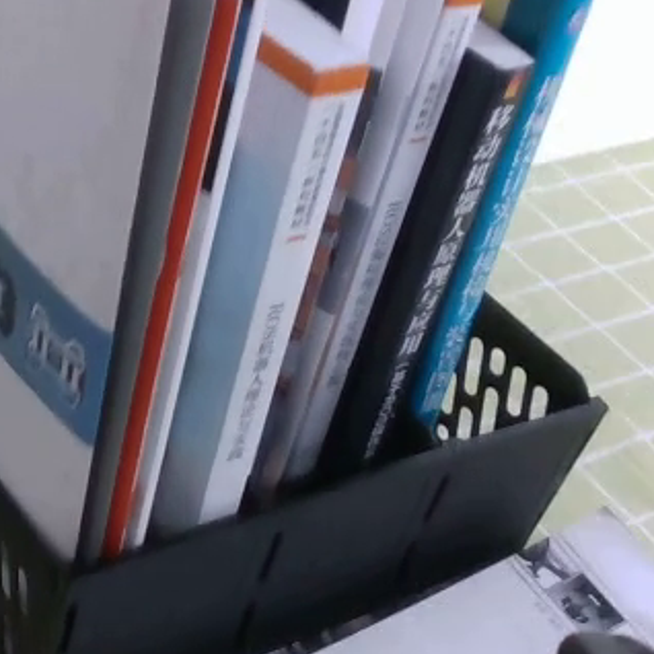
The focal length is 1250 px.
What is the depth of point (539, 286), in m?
0.78
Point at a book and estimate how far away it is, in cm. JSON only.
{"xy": [467, 144], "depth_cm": 39.4}
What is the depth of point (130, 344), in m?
0.34
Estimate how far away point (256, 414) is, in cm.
39.2
